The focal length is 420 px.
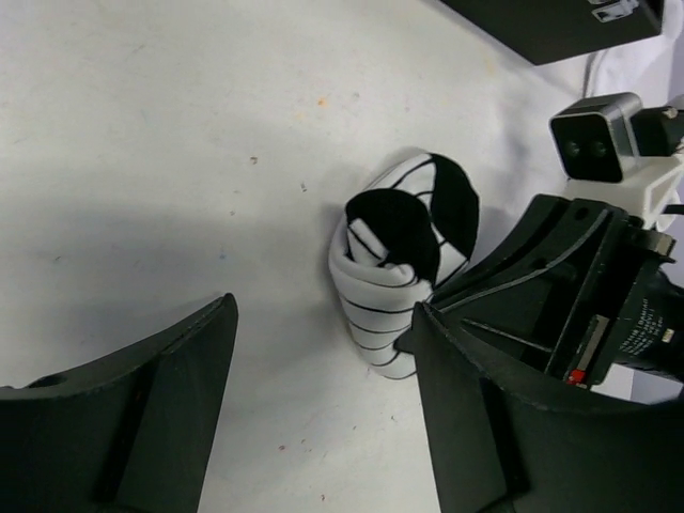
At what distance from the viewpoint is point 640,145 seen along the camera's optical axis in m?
0.213

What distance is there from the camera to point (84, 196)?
129 millimetres

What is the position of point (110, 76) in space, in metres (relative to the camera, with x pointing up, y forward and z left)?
(0.057, 0.130, 0.072)

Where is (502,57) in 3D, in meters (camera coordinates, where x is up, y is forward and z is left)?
(0.134, 0.275, -0.108)

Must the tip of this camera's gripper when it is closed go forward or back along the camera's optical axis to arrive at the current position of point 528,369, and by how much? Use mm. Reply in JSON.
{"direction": "back", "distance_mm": 63}

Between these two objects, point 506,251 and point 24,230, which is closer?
point 24,230

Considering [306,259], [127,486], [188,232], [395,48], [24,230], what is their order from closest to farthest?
1. [127,486]
2. [24,230]
3. [188,232]
4. [306,259]
5. [395,48]

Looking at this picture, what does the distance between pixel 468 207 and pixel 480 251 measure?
0.178ft

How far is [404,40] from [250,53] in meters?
0.093

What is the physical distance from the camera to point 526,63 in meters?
0.295

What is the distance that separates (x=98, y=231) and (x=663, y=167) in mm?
258

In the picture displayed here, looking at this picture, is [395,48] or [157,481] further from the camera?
[395,48]

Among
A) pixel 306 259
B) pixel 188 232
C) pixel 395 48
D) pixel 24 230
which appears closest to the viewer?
pixel 24 230

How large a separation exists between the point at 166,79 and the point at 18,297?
0.271 feet

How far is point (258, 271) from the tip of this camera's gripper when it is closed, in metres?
0.038

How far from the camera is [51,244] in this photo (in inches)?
4.89

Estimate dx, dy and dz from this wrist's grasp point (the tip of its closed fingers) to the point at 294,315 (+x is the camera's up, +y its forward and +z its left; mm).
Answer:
(-7, 36, 14)

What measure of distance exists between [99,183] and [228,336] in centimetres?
6.3

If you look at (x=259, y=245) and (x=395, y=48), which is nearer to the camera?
(x=259, y=245)

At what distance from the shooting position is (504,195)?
0.964 ft

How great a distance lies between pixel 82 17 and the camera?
0.124m

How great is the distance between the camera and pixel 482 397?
0.076 meters

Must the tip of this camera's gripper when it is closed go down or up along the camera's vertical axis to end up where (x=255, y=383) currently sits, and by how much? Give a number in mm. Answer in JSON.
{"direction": "down", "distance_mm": 34}

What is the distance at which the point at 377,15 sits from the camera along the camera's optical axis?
20.0cm

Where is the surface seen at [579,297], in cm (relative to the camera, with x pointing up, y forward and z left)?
(-1.8, 20.0, -11.5)

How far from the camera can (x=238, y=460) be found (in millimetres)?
174

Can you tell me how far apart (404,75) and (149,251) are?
0.505ft
